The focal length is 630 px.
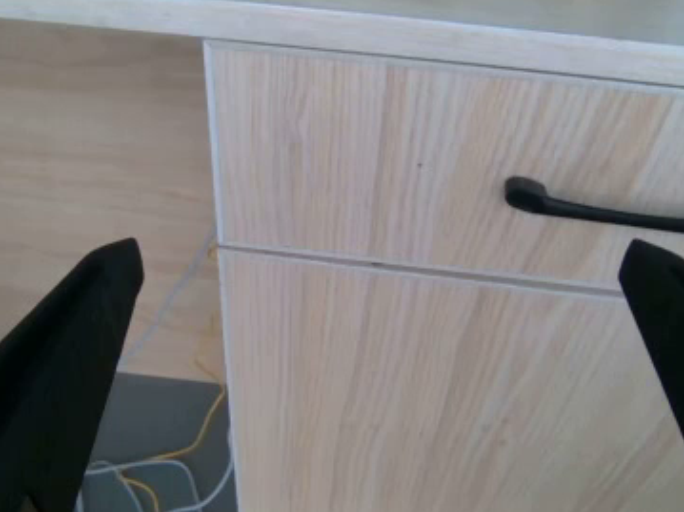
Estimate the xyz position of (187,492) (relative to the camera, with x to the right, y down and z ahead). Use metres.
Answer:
(-0.275, 0.424, 1.135)

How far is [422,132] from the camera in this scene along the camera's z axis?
0.32 meters

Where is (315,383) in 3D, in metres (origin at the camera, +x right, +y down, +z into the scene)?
(-0.019, 0.094, 0.467)

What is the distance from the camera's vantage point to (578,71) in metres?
0.29

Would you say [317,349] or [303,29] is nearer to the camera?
[303,29]

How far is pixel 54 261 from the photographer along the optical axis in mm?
1134

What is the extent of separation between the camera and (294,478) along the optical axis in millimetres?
564

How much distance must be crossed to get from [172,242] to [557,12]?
2.847 feet

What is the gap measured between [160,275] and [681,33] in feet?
3.16

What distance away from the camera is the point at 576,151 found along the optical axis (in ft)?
1.05

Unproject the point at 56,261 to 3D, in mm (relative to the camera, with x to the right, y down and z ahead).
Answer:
(-501, 11, 1133)

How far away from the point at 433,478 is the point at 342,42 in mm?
386

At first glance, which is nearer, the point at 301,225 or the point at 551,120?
the point at 551,120

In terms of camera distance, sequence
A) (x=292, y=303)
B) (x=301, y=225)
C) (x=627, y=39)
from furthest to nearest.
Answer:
1. (x=292, y=303)
2. (x=301, y=225)
3. (x=627, y=39)

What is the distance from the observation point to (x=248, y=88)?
0.31m

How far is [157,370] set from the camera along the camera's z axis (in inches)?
51.53

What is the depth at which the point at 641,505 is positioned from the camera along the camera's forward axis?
21.18 inches

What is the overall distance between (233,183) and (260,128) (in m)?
0.04

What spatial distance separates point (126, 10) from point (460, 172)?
177 mm

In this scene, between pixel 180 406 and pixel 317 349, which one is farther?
pixel 180 406

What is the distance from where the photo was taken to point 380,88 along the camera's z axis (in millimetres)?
307

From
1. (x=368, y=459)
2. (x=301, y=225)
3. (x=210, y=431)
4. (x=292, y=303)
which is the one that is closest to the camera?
(x=301, y=225)

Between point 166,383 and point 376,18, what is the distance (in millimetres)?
1123
